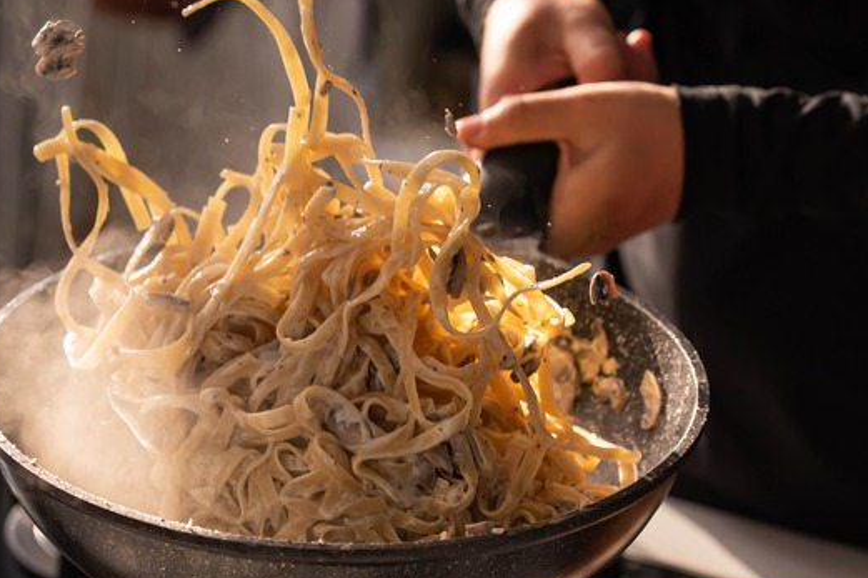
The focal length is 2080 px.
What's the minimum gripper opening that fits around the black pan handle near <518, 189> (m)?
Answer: roughly 0.033 m
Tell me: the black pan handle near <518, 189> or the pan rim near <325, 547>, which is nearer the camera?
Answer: the pan rim
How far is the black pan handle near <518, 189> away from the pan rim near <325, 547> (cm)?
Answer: roughly 26.8 cm
